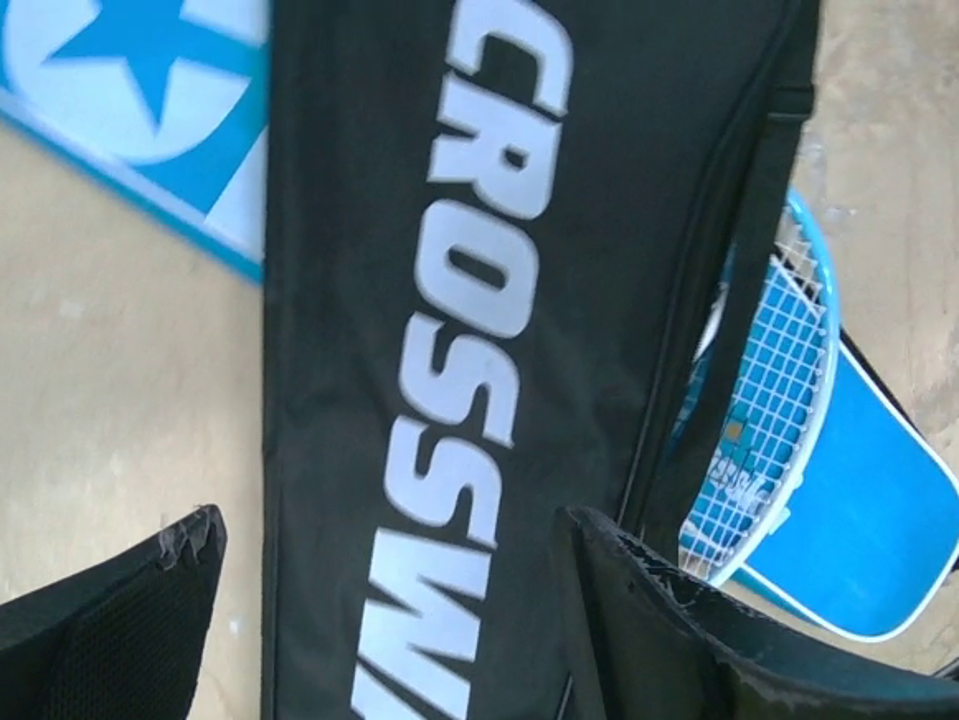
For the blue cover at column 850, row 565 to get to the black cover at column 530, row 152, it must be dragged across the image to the left.
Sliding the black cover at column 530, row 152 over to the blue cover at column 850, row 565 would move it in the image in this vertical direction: down.
